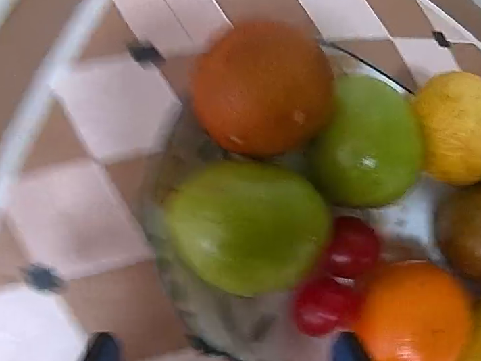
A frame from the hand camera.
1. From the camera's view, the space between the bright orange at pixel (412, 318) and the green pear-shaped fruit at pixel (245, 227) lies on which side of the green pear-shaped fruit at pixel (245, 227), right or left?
Right
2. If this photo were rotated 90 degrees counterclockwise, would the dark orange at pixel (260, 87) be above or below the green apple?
Below
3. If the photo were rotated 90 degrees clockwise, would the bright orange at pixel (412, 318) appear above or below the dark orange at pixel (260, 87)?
Below
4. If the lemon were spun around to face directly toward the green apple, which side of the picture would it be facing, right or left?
Left
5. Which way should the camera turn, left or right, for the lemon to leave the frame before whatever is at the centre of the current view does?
Left
